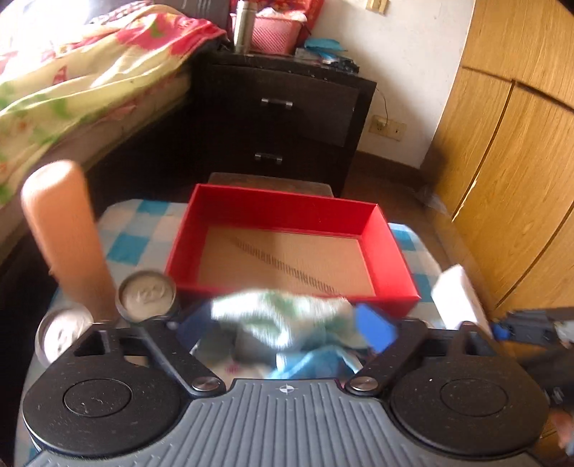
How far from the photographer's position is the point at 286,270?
1.213 ft

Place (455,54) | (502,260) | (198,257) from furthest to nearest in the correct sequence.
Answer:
(455,54)
(502,260)
(198,257)

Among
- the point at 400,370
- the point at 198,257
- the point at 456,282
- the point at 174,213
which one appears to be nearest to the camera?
the point at 400,370

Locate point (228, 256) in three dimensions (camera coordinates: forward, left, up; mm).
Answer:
(370, 81, -18)

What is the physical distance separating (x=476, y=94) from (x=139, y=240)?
3.817 ft

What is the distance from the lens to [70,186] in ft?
0.48

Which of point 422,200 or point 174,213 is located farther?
point 422,200

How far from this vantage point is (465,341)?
75 mm

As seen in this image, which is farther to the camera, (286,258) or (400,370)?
(286,258)

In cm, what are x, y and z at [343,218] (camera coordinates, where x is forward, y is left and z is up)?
(42.4, -9.2, 3.9)

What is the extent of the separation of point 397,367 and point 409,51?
1.26m

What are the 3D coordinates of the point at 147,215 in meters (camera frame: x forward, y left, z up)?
(0.398, 0.227, 0.045)

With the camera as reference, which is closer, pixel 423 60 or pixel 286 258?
pixel 286 258

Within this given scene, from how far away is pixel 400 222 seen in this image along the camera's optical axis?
1010 millimetres

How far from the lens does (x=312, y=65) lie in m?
0.64

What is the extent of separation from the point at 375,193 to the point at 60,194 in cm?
115.2

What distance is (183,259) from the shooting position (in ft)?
0.98

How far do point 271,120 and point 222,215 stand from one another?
48.0cm

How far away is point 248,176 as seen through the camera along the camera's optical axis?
572 millimetres

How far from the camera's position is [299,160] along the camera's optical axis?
2.755 feet

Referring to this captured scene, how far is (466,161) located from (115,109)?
42.71 inches

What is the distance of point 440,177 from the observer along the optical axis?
1.00m

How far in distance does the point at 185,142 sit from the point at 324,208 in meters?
0.60
